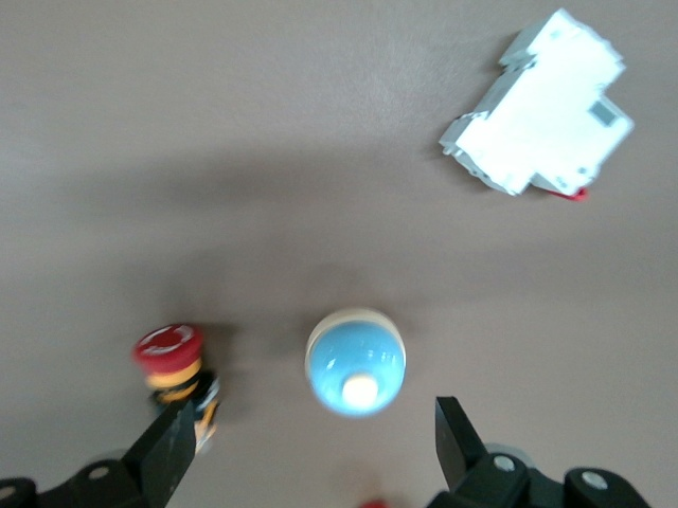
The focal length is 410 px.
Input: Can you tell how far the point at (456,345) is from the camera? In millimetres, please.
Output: 269 millimetres
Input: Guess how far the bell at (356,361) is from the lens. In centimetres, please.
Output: 22.8 centimetres
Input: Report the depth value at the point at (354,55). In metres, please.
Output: 0.217 metres
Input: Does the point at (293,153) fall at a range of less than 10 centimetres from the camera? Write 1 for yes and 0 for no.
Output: 0
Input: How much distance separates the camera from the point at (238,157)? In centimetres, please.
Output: 23.1 centimetres
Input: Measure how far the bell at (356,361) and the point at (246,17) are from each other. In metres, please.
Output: 0.192 metres
